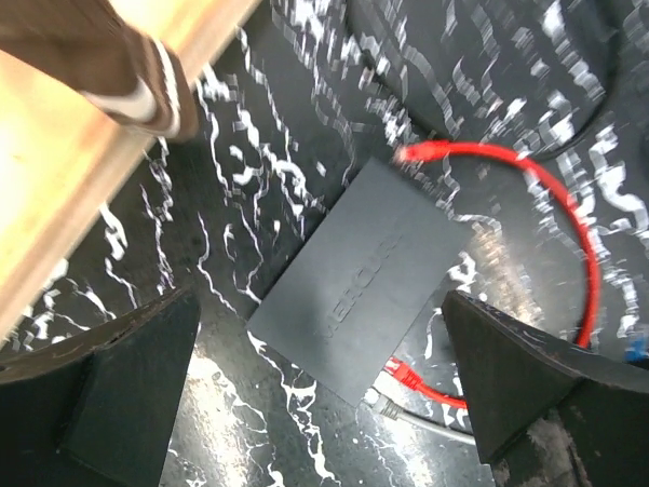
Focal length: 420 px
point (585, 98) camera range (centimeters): 37.8
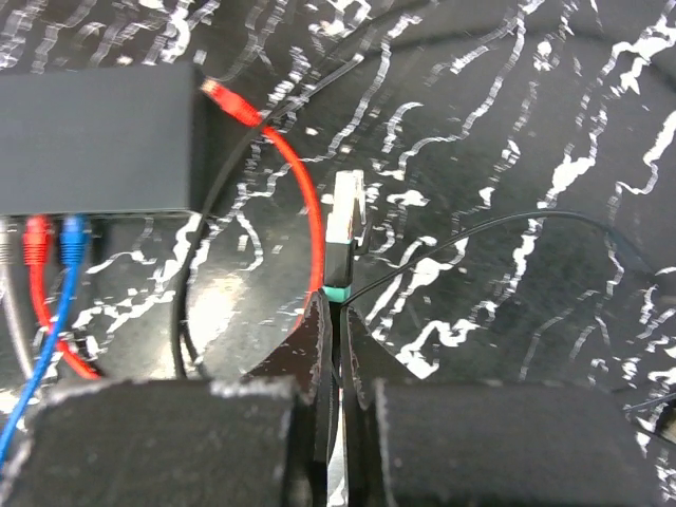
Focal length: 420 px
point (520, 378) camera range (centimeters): 25.2
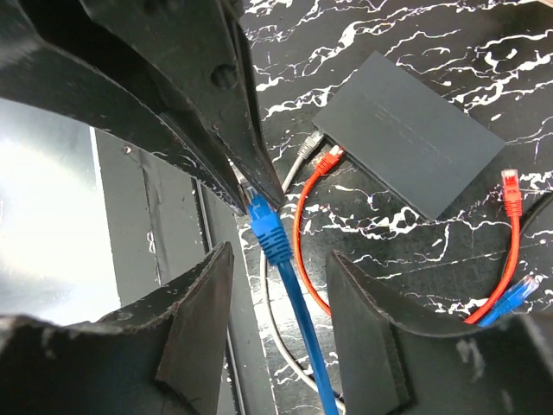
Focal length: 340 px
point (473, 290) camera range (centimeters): 32.3
